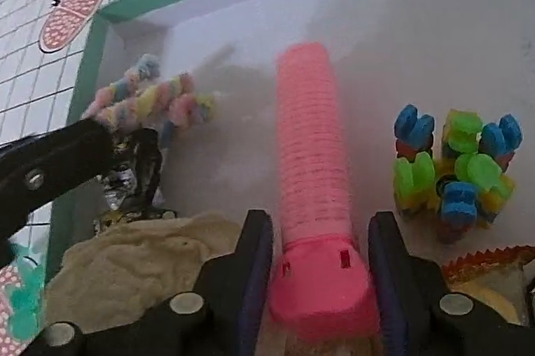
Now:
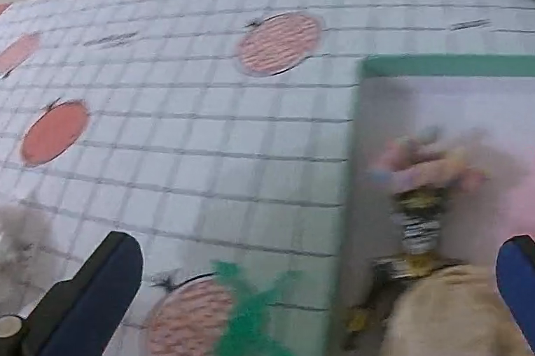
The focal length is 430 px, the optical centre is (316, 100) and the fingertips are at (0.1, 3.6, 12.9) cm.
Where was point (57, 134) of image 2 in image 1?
out of view
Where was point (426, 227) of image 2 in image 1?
[116, 179]
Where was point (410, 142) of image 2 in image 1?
[119, 86]
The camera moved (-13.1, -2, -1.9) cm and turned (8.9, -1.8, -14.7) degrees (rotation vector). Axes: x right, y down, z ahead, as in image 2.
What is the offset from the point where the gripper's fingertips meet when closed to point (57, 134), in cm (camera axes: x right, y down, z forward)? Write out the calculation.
In image 1: out of view, so can't triangulate
Depth by eye ~ 26.9 cm
Right of the camera ~ -18.7 cm
Down from the camera ~ 2.5 cm
From the fingertips = (right, down, depth) - fingertips = (-18.7, 2.5, 26.9) - (0.1, 3.6, 12.9) = (-18.8, -1.1, 14.0) cm
Would closing now pinch that exact spot? no
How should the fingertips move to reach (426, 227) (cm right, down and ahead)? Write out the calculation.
In image 1: (116, 179)
Lens distortion: large, but it mostly cancels out here
Corrected for the turn = (116, 179) rotated by (-8.9, 1.8, 14.7) degrees = (104, 194)
Parallax in x = 104 - 426 = -322 px
Pixels from centre = 104 - 316 = -212 px
Depth = (focal length * move right - pixels from centre * move ahead) / parallax = (430 * (-13.1) - (-212) * (-1.9)) / (-322) = (-5633 - 402.8) / (-322) = -6035.8 / (-322) = 18.7 cm
Right of the camera ~ 5.0 cm
Down from the camera ~ 5.9 cm
From the fingertips = (right, down, depth) - fingertips = (5.0, 5.9, 18.7) - (0.1, 3.6, 12.9) = (4.9, 2.3, 5.8) cm
Would closing now pinch that exact spot? no
